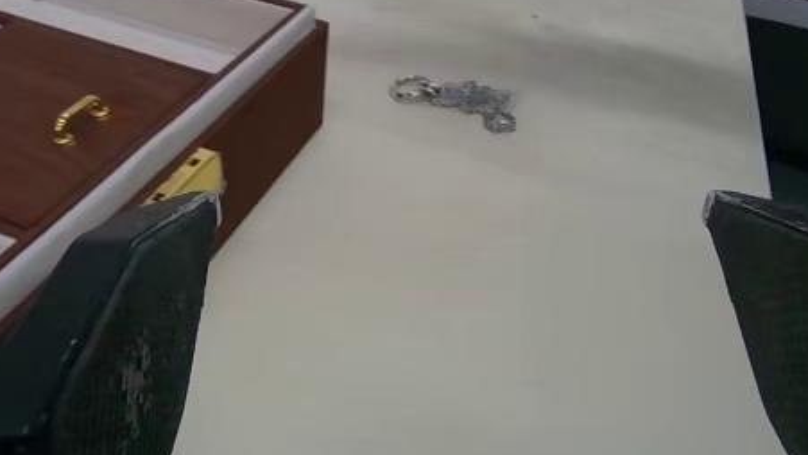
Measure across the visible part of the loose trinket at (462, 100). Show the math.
True size ~ 6.0 cm
Opposite edges: (394, 82), (515, 115)
Size in the image = sqrt((515 - 394)**2 + (115 - 82)**2) = 125 px
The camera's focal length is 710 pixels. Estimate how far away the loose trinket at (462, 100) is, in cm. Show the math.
Distance = focal length * true size / size in the image = 710 * 6.0 / 125 = 34.1 cm
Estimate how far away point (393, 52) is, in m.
0.37
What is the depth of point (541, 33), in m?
0.40
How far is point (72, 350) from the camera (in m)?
0.06
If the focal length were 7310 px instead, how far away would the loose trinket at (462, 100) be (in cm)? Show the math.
Distance = focal length * true size / size in the image = 7310 * 6.0 / 125 = 350.9 cm
